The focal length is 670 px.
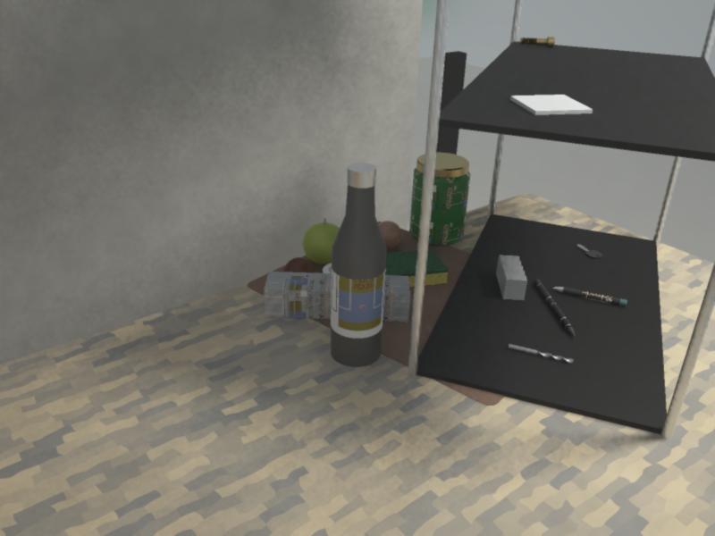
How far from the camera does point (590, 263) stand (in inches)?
39.67

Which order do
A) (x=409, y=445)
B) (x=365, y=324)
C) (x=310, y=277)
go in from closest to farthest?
(x=409, y=445) < (x=365, y=324) < (x=310, y=277)

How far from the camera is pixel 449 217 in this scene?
103.2cm

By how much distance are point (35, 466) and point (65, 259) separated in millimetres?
559

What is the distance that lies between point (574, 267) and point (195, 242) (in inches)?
26.80

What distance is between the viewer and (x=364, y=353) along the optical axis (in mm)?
764

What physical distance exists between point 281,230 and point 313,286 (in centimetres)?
54.5

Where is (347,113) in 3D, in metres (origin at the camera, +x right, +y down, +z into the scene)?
(-0.021, -0.316, 1.366)

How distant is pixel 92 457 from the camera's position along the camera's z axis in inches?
24.97

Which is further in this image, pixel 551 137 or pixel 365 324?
pixel 365 324

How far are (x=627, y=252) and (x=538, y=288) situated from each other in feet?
0.712

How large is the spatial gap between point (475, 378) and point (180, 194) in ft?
2.247

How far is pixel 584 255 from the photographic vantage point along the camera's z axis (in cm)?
103.4

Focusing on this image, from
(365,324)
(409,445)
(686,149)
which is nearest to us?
(686,149)

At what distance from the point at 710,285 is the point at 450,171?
467 mm

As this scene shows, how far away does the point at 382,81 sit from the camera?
4.573 feet

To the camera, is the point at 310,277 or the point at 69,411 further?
the point at 310,277

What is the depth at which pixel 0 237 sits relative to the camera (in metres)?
1.032

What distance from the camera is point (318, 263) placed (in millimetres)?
995

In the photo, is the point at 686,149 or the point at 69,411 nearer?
the point at 686,149

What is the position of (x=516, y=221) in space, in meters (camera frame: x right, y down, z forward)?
(0.270, -0.078, 1.139)

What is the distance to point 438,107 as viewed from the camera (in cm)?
61.7

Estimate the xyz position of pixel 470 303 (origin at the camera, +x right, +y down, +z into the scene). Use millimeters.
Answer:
(151, 47, 895)
